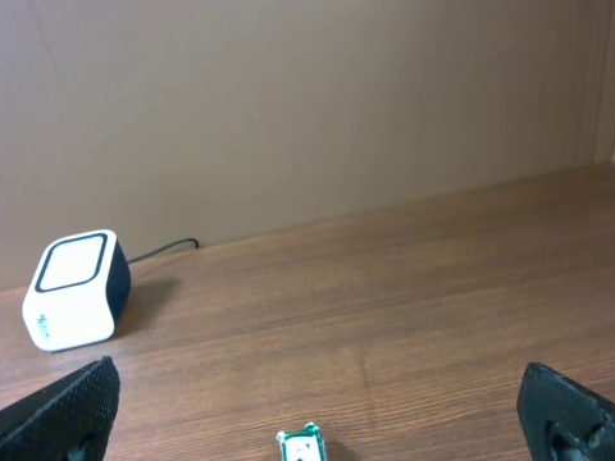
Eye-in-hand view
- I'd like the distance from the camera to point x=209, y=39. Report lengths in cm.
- 51.7 centimetres.
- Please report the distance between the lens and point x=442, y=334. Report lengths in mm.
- 365 millimetres.
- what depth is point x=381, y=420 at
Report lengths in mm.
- 299 millimetres.
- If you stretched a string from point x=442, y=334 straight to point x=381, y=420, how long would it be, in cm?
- 10.4 centimetres.
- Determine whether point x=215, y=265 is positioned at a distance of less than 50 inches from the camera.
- Yes.
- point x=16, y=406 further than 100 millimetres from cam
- No.
